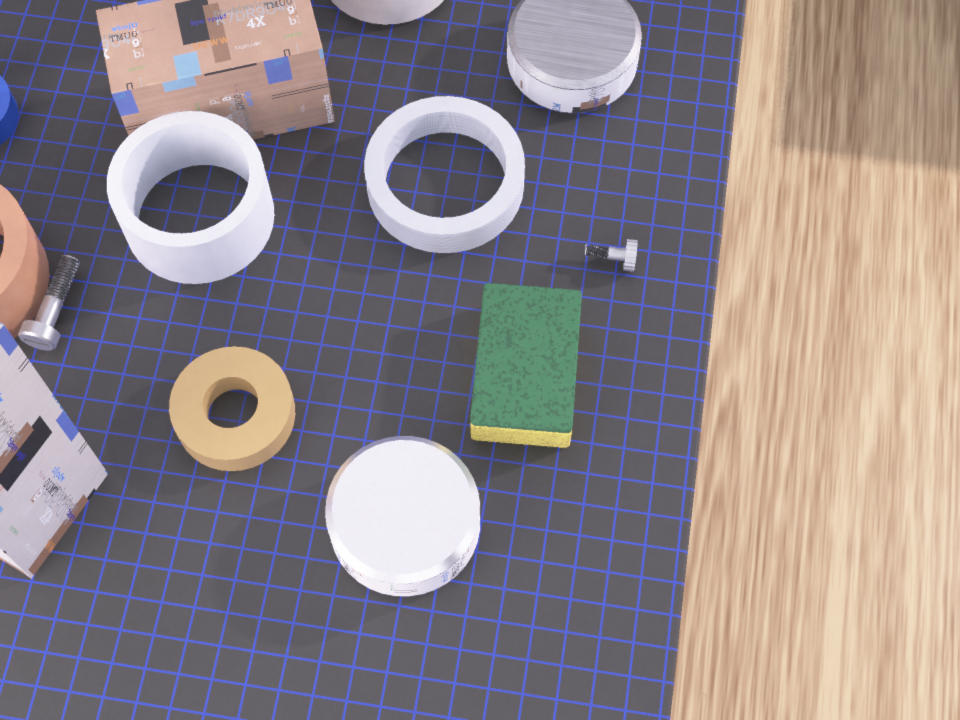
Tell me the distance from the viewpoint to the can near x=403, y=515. Roughly 80.6cm
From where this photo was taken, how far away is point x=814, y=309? Roughly 169.2cm
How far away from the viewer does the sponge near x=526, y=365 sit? Roughly 84.7cm
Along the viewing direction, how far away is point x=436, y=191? Roughly 92.8cm
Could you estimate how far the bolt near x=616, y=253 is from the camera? Roughly 89.5cm
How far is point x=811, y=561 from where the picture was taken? Roughly 157.2cm
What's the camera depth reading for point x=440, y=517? Roughly 80.5cm
